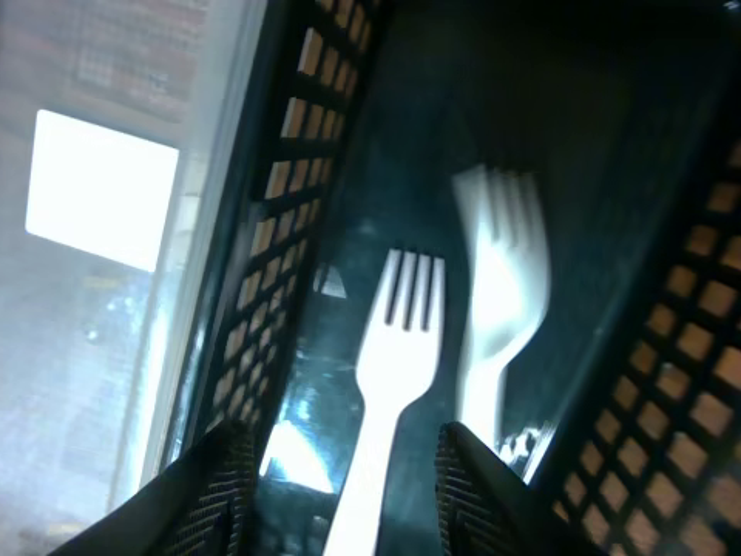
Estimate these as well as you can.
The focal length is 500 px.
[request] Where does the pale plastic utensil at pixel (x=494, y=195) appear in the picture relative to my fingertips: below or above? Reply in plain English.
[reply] In the picture, the pale plastic utensil at pixel (x=494, y=195) is above the fingertips.
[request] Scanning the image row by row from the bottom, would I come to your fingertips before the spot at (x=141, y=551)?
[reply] No.
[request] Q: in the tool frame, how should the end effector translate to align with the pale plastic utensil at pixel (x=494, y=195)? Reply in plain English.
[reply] About 0.048 m to the right and 0.028 m up.
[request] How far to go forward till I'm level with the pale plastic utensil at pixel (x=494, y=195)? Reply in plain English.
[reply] Around 0.083 m to go.
